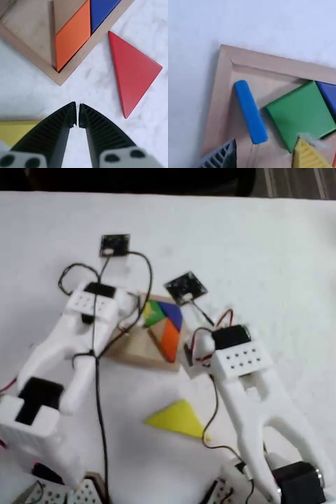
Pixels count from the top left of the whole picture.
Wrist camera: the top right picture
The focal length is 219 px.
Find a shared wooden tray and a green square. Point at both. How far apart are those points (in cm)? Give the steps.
Shared wooden tray: pixel (215, 89), depth ≈ 13.7 cm
Green square: pixel (301, 114), depth ≈ 13.9 cm
Offset in the image plane ≈ 5.6 cm
Depth offset = 13.9 − 13.7 = 0.2 cm
Distance = √(offset in the image plane² + depth offset²) = √(5.6² + 0.2²) = 5.6 cm
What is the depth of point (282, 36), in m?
0.144
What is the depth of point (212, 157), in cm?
10.9
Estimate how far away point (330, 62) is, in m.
0.148
